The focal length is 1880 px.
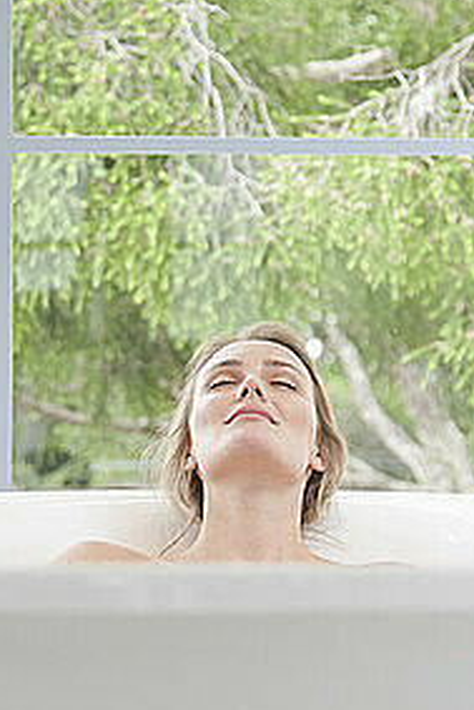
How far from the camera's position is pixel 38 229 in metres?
3.39

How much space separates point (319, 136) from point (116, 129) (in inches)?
14.4

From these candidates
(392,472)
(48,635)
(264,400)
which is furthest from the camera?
(392,472)

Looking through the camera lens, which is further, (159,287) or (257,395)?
(159,287)

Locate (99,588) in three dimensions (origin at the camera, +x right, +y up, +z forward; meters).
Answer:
(-0.09, -0.15, 1.19)

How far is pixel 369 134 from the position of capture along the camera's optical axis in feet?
11.2

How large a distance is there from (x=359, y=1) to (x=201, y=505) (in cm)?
129

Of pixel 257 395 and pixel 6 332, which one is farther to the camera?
pixel 6 332

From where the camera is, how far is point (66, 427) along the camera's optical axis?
11.1 ft

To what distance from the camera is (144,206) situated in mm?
3404

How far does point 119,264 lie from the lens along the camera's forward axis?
3.39 m

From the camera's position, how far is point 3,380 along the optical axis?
133 inches

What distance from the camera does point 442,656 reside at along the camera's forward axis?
127 cm

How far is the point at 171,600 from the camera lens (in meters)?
1.20

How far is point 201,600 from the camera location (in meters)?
1.20

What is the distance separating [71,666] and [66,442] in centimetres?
212

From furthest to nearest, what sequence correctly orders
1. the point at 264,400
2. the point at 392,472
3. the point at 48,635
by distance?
the point at 392,472 > the point at 264,400 > the point at 48,635

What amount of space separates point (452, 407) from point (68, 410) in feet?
2.26

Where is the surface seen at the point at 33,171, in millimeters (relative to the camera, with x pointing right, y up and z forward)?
(-365, 328, 3397)

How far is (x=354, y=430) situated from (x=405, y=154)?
0.50 metres

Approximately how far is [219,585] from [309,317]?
7.20ft

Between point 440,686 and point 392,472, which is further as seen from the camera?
point 392,472

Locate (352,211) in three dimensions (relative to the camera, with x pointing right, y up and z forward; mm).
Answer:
(207, 256, 3387)
